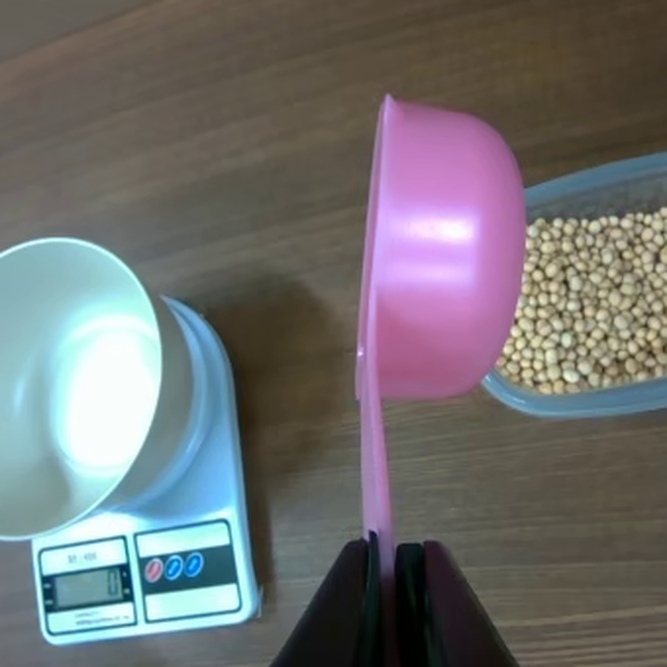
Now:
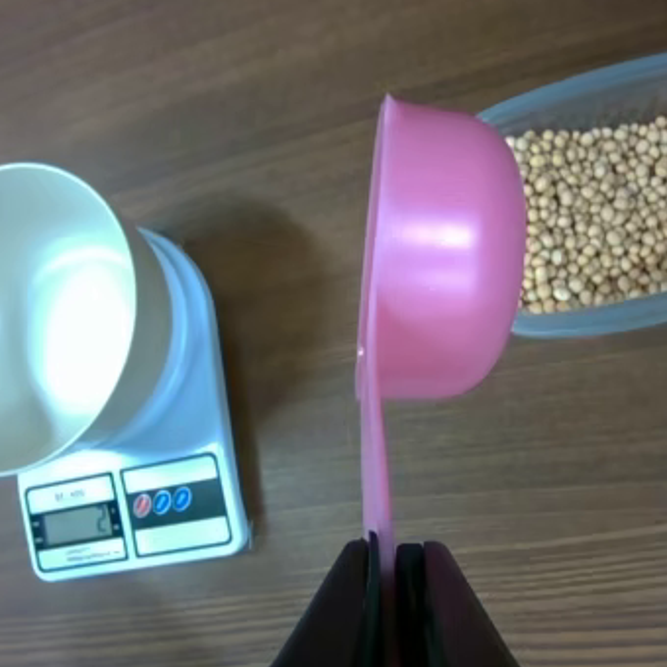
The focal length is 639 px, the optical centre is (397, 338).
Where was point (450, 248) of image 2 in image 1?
moved
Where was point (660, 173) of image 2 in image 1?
[664, 260]
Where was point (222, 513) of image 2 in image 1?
[233, 580]
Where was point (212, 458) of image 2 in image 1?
[226, 524]
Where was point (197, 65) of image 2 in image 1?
[224, 144]
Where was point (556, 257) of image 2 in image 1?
[565, 340]
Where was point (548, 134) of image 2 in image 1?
[558, 222]
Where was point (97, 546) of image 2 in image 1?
[106, 610]
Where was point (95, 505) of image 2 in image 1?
[107, 568]
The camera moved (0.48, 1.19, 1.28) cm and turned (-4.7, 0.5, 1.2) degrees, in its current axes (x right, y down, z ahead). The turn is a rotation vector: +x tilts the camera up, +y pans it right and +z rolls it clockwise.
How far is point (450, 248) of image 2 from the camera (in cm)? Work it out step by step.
Same point in image 1: it moved, so can't triangulate
Depth by eye ≈ 12.0 cm
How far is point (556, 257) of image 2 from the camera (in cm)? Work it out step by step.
Same point in image 1: (565, 340)
Lens distortion: small
Without the rotation = (565, 340) rotated by (4.7, -0.5, -1.2) degrees = (559, 284)
Parallax in y = 284 - 257 = 27 px
Pixels from centre = 284 - 338 = -54 px
Depth = (focal length * move down - pixels from centre * move ahead) / parallax = (639 * 1.19 - (-54) * 1.28) / 27 = (760.41 - (-69.12)) / 27 = 829.53 / 27 = 30.7 cm
